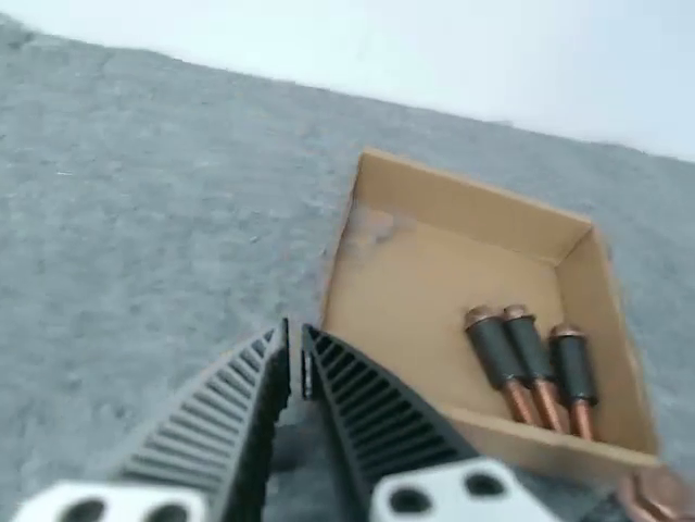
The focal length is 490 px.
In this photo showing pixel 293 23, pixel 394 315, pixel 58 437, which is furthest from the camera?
pixel 293 23

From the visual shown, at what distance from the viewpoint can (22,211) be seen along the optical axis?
274mm

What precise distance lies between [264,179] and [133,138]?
0.091 m

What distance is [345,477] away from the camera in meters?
0.085

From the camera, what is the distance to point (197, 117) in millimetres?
351

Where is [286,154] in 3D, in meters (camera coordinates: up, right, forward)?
(0.077, -0.043, 0.343)

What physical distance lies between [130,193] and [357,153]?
15.8 centimetres

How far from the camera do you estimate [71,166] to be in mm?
300

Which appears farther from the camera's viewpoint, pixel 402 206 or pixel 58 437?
pixel 402 206

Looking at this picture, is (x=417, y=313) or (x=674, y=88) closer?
(x=417, y=313)

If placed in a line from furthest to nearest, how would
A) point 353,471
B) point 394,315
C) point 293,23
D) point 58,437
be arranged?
point 293,23, point 394,315, point 58,437, point 353,471

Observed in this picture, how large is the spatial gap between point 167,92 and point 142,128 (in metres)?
0.045

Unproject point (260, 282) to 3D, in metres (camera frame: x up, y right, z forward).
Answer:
(-0.010, -0.048, 0.269)

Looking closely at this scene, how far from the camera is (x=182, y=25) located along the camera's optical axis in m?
0.403

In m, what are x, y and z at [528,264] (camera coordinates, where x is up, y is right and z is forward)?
(0.000, 0.120, 0.325)

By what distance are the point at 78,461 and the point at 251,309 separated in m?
0.100

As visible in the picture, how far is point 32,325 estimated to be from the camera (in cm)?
23.1

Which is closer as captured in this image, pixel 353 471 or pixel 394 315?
pixel 353 471

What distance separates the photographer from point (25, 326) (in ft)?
0.755

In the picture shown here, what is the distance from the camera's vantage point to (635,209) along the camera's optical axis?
0.396m

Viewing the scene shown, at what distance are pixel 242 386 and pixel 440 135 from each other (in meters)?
0.345

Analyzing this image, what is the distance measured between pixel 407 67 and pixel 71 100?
0.886ft

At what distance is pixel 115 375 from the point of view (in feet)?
0.723
